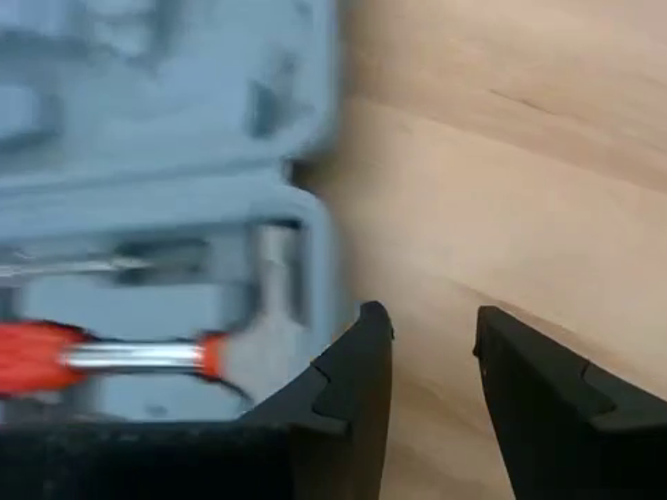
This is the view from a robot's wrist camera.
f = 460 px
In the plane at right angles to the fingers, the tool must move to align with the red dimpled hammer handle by 5.3 inches left and 1.0 inches down.
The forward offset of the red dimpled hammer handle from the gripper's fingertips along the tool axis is 1.1 inches.
